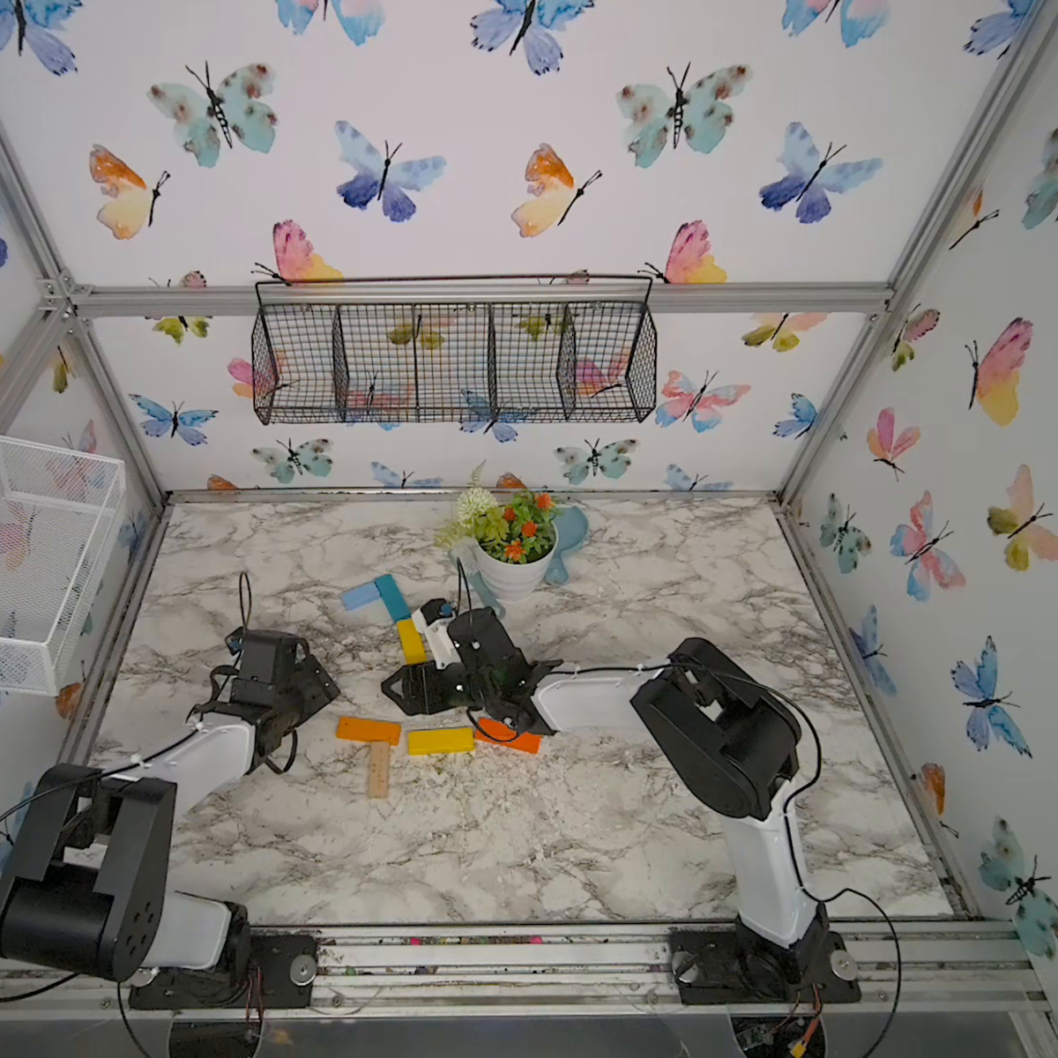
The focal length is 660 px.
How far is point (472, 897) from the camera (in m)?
0.810
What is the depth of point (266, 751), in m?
0.682
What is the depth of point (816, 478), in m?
1.206
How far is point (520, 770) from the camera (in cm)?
91.2
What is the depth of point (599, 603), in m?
1.087
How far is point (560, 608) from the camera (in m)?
1.080
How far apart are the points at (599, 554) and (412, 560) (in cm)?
32.6
